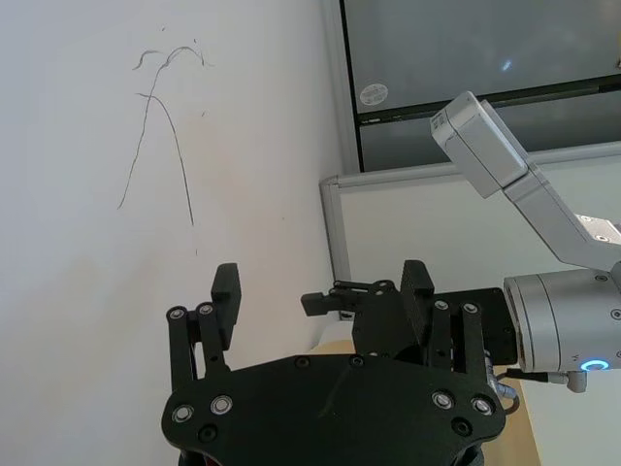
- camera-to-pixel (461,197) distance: 77cm
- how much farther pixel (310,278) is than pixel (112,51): 47cm
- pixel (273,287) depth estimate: 50cm
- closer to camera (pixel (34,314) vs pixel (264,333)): pixel (34,314)
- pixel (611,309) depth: 20cm
